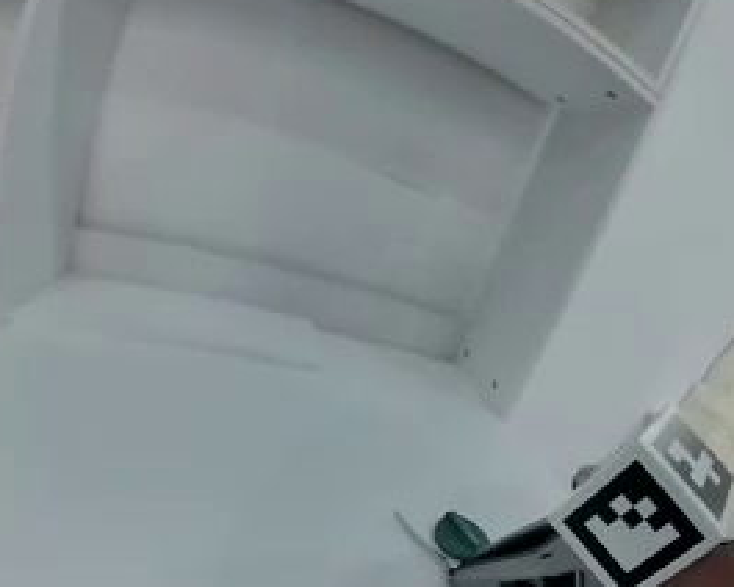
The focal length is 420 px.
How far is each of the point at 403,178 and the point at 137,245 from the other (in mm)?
432

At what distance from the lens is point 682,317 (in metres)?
0.940

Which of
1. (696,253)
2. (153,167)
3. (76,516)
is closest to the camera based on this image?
(76,516)

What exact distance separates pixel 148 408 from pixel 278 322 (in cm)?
31.1

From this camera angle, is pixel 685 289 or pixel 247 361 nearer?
pixel 247 361

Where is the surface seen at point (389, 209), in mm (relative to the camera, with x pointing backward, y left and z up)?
(-741, -35, 143)

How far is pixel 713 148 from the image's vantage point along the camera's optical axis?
0.813 meters

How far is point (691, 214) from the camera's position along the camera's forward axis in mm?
857

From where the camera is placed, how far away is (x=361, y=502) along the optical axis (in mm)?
331

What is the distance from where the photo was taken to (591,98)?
23.58 inches

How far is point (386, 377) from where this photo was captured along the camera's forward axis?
0.624 metres

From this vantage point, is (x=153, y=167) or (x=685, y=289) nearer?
(x=153, y=167)

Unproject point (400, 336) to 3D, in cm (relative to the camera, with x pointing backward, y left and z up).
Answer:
(-79.6, -6.1, -7.8)

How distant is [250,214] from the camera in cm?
70.7

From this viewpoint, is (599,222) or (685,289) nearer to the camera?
(599,222)

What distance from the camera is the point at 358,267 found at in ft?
2.480

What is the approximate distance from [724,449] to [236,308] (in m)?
1.318

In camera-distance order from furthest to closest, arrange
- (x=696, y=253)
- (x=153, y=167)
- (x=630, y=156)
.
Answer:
(x=696, y=253) → (x=153, y=167) → (x=630, y=156)

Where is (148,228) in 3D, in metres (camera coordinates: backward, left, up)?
(-0.682, 0.344, 0.117)

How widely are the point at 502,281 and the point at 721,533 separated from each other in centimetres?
63.8

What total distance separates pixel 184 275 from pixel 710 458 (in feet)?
2.378

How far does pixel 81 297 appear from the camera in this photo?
0.576 metres

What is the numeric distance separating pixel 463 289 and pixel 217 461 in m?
0.576
